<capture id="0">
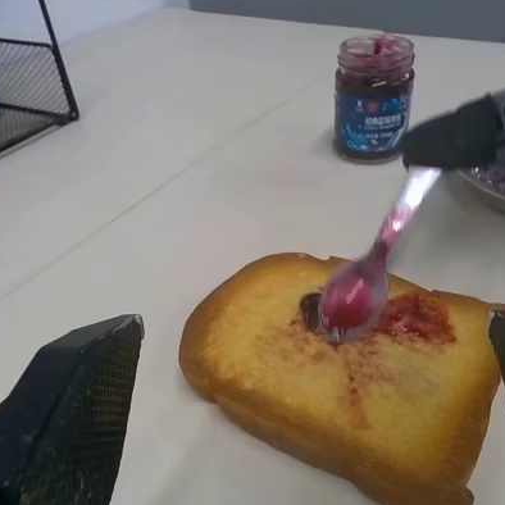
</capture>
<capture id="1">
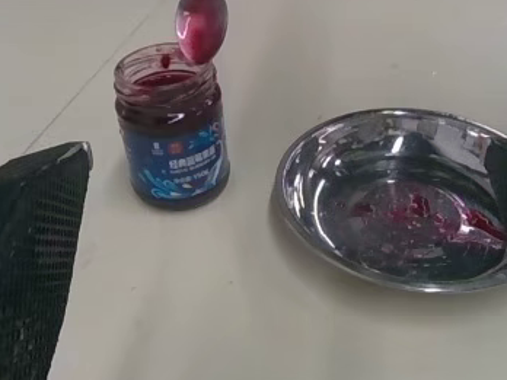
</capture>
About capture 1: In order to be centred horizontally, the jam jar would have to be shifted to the right.
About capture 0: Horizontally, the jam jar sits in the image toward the right.
